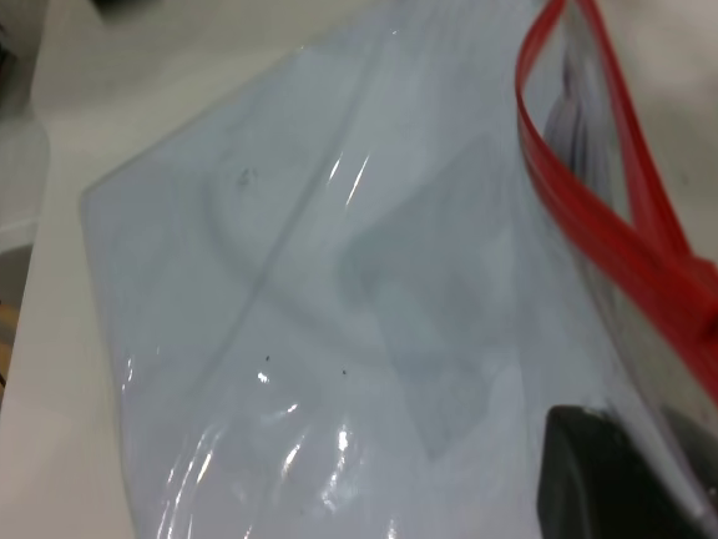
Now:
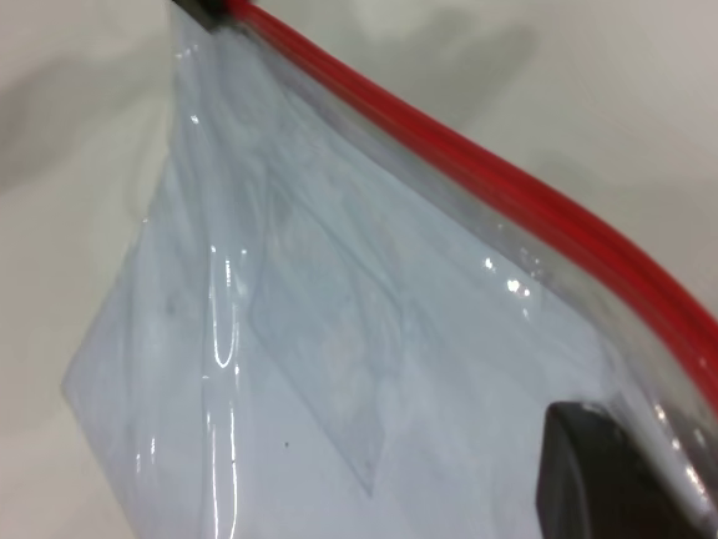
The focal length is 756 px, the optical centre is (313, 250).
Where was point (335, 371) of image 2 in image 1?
out of view
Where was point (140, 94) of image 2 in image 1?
out of view
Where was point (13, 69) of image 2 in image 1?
out of view
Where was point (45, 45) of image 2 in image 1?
out of view
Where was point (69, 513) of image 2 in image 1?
out of view
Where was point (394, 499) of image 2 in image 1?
out of view
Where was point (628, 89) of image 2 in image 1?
out of view
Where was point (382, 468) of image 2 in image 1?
out of view
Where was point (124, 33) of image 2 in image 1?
out of view
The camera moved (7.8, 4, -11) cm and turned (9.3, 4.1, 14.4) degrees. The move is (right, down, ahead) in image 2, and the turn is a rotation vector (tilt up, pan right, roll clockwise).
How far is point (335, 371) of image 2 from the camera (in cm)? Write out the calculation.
Same point in image 1: out of view, so can't triangulate
Estimated depth ≈ 26.9 cm
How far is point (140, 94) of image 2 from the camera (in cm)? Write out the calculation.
Same point in image 1: out of view, so can't triangulate
Estimated depth ≈ 48.2 cm
